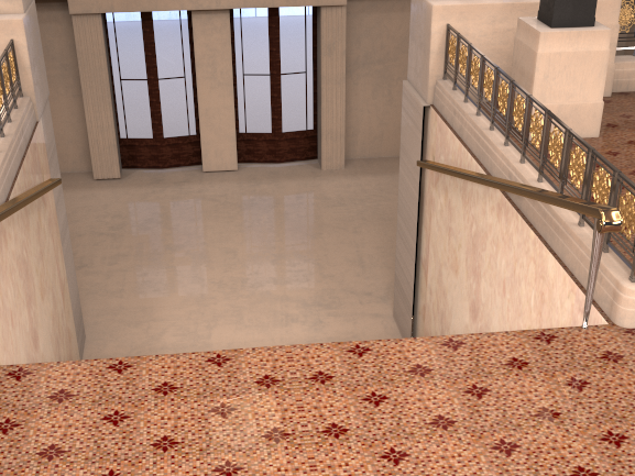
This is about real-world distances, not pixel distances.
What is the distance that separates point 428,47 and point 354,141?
7925mm

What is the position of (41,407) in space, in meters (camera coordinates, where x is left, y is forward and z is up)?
(1.49, 5.14, -0.90)

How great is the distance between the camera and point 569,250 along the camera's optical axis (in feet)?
22.0

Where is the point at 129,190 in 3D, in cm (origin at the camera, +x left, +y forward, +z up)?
(320, 1690, 78)

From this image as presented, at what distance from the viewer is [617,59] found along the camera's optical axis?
1087 cm

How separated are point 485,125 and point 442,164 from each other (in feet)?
2.35

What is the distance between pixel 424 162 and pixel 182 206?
714 cm

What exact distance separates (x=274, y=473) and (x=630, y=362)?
2.27m

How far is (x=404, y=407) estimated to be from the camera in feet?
16.8

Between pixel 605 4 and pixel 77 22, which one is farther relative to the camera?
pixel 77 22

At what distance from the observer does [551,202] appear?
632 centimetres

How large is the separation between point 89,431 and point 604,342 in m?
3.04

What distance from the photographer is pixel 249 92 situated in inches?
692

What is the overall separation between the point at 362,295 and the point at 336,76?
5317mm

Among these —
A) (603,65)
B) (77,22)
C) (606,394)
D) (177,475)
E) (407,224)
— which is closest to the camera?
(177,475)

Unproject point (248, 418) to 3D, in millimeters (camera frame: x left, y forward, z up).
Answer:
(366, 5032, -942)

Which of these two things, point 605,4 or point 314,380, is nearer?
point 314,380

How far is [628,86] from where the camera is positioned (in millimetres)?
10859

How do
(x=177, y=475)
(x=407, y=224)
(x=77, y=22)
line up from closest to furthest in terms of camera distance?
(x=177, y=475) < (x=407, y=224) < (x=77, y=22)

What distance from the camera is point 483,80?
355 inches

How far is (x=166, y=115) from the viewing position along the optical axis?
17481mm

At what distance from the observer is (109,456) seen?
4.72m

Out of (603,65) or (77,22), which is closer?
(603,65)
